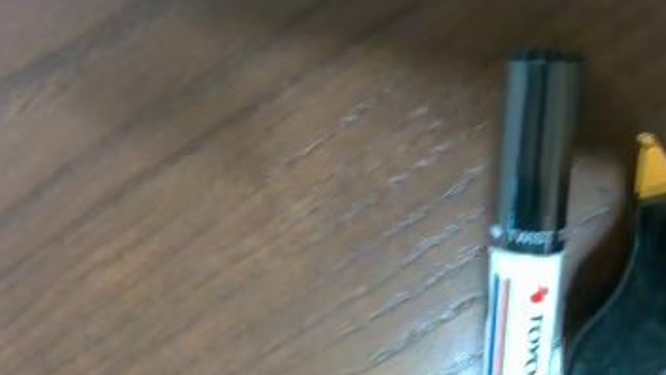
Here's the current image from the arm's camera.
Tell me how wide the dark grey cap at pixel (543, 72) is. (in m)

0.013 m

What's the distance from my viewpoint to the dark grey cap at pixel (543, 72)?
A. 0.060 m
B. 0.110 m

B

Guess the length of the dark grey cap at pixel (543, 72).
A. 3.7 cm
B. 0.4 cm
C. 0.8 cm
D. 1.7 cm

A

